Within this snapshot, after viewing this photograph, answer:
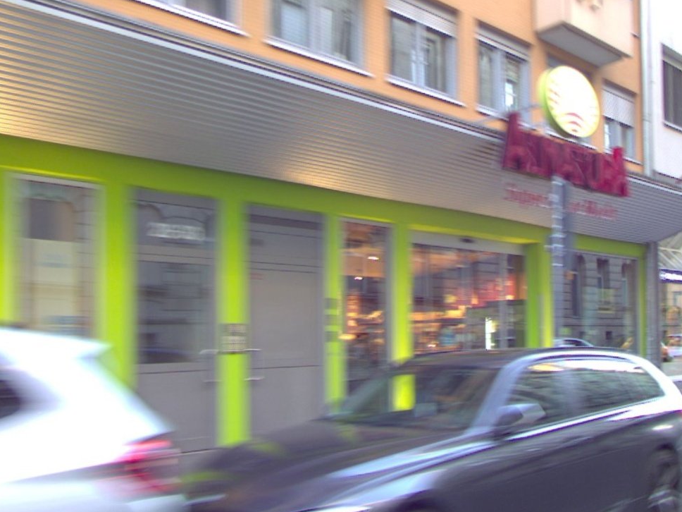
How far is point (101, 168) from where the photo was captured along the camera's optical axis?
7568 millimetres

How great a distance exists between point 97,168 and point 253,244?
2107 mm

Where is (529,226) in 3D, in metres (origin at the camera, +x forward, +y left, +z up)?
(12.70, -3.39, 0.51)

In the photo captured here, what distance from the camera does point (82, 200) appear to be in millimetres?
7888

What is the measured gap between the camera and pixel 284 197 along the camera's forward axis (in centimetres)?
914

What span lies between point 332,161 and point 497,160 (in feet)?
7.62

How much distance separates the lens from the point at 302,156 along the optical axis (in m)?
8.54

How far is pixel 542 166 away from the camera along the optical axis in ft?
32.3

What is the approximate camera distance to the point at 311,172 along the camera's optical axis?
9030 mm

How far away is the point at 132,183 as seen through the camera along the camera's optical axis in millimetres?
7815

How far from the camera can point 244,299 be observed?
8634mm

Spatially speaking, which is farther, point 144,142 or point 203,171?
point 203,171

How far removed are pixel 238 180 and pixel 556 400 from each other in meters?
5.11

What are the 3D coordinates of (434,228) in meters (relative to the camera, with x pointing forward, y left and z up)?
(11.41, -1.51, 0.41)

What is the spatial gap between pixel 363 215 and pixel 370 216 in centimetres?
14

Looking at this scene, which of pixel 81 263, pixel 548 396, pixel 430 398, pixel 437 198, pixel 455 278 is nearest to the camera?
pixel 548 396

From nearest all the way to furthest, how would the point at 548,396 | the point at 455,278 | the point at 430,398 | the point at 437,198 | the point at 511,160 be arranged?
1. the point at 548,396
2. the point at 430,398
3. the point at 511,160
4. the point at 437,198
5. the point at 455,278

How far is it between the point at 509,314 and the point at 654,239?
3.76 meters

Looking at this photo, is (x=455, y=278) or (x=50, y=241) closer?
(x=50, y=241)

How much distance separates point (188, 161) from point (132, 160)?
639mm

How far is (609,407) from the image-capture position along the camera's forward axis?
5.12m

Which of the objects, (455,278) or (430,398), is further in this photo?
(455,278)

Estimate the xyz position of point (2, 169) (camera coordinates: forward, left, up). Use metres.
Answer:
(6.93, 3.32, 0.81)
